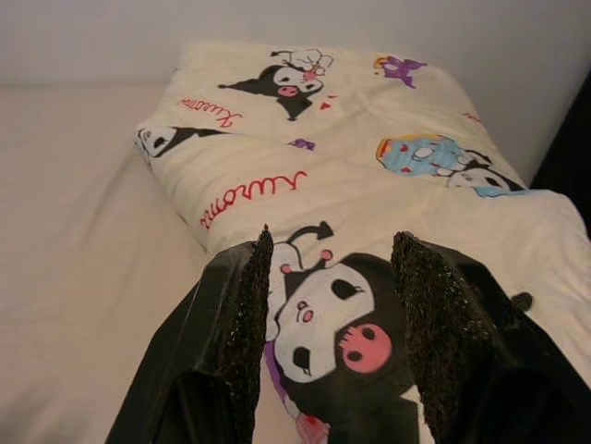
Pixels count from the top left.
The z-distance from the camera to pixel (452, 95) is 78.0 cm.
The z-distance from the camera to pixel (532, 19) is 85.3 cm.
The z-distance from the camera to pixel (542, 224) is 36.9 cm.
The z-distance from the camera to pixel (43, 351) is 41.8 cm.
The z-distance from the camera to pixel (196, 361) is 6.0 cm.
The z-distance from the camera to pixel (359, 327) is 30.8 cm.
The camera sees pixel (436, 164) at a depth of 57.5 cm.
